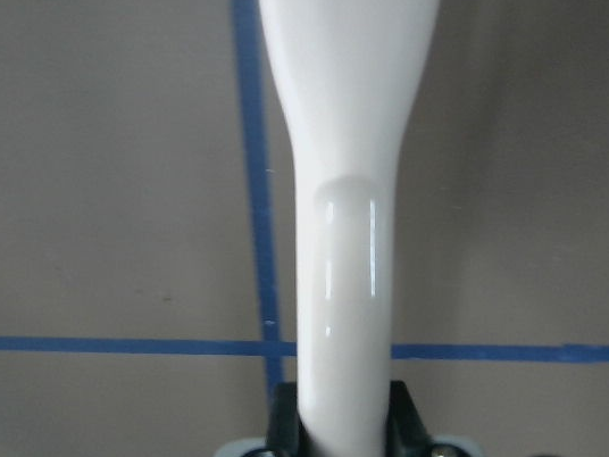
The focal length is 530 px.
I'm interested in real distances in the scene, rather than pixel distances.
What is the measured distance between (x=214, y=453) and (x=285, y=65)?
0.898 ft

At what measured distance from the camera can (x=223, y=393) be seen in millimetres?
297

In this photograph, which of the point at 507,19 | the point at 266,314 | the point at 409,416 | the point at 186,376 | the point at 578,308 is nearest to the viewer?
the point at 409,416

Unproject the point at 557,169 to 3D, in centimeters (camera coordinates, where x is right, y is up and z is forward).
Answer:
(10.0, 2.3, 20.8)

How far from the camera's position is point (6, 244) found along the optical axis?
269mm

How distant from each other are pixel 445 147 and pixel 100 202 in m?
0.160

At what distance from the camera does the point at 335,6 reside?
10.4 centimetres

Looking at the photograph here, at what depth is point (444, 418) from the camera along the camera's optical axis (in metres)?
0.279

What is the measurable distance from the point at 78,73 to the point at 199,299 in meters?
0.121

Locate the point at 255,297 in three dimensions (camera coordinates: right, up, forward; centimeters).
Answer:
(-2.5, -3.4, 26.3)

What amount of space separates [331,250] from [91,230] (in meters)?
0.177

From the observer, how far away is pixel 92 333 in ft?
0.951

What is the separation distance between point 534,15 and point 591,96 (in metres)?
0.037

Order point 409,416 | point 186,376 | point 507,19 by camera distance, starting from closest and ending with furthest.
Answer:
1. point 409,416
2. point 507,19
3. point 186,376

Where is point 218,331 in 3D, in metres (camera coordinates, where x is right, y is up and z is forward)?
(-0.045, -0.054, 0.278)

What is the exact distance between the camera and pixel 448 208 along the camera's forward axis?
0.729 ft

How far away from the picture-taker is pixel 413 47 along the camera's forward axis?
11.0 centimetres

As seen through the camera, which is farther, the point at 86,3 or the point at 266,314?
the point at 266,314

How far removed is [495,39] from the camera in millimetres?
188

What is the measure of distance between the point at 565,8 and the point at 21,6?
205 millimetres

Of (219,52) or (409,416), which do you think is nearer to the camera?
(409,416)

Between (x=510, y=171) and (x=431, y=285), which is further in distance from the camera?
(x=431, y=285)

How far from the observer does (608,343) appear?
24.4 cm
